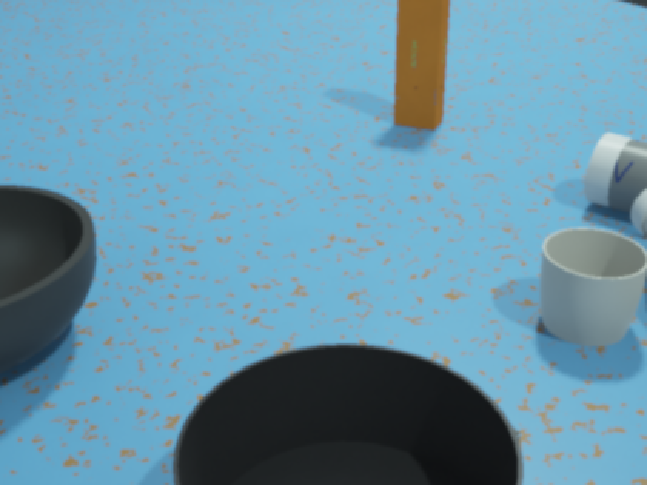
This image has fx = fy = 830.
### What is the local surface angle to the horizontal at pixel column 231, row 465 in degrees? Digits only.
87

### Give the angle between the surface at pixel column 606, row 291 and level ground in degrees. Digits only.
89

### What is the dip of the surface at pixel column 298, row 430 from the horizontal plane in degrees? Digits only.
87

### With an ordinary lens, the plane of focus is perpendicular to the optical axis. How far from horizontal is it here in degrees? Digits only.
61

